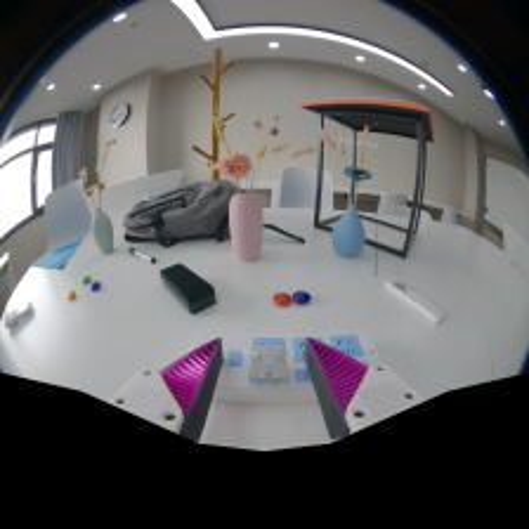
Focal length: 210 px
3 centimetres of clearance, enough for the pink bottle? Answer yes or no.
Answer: No.
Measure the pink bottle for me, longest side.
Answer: 15.8 centimetres.
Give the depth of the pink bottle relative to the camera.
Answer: 43.4 centimetres.
